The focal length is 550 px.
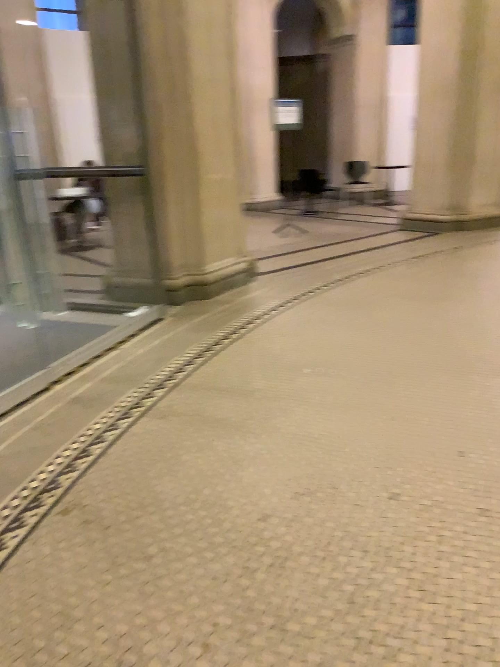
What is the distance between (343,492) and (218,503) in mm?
489

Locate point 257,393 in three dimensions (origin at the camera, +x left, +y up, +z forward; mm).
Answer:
(-49, -368, 3027)

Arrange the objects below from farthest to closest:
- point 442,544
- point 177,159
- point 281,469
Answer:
point 177,159
point 281,469
point 442,544

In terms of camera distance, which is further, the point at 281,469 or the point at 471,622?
the point at 281,469

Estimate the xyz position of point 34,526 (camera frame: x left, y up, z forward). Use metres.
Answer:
(0.79, -0.74, 2.04)

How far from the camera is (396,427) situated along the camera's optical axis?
2623 mm

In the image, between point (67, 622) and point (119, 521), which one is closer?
point (67, 622)

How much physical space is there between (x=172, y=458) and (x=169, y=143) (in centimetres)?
303

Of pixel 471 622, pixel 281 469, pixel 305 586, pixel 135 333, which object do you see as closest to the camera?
pixel 471 622

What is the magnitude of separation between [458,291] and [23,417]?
3.57 metres

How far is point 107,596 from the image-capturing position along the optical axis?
1.71 metres

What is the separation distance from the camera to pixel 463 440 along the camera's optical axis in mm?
2494

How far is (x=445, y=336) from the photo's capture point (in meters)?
3.76

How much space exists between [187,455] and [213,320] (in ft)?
6.26

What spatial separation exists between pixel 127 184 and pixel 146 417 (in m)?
2.52

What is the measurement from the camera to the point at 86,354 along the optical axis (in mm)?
3574

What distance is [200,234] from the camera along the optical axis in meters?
4.99

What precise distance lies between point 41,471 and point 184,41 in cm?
363

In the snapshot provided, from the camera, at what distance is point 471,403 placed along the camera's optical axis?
2.82 m

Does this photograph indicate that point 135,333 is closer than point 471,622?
No

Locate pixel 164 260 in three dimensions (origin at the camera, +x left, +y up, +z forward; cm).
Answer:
(74, 57, 480)

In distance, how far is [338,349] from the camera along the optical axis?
3.59 meters

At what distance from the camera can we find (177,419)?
2.78 m
